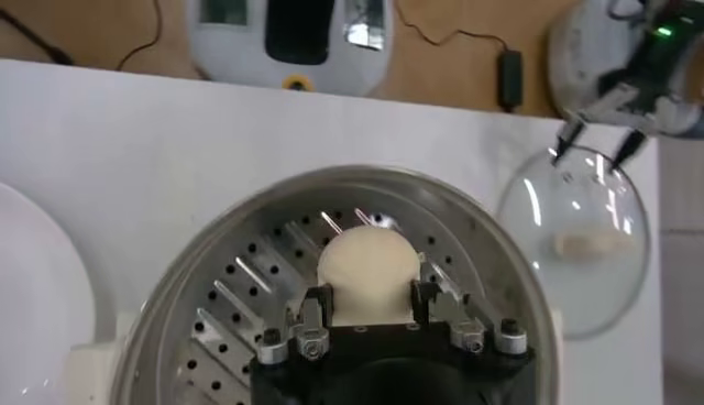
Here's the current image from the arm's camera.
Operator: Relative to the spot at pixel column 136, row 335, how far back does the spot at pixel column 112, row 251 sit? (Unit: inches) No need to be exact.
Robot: about 7 in
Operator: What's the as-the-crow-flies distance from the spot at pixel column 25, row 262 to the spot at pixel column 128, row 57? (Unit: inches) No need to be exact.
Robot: about 35 in
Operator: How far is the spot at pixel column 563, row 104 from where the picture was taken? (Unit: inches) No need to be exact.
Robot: about 56 in
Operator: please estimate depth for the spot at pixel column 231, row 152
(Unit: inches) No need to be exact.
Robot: about 16 in
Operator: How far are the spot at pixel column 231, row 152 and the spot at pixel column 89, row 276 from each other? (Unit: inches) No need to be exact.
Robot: about 8 in
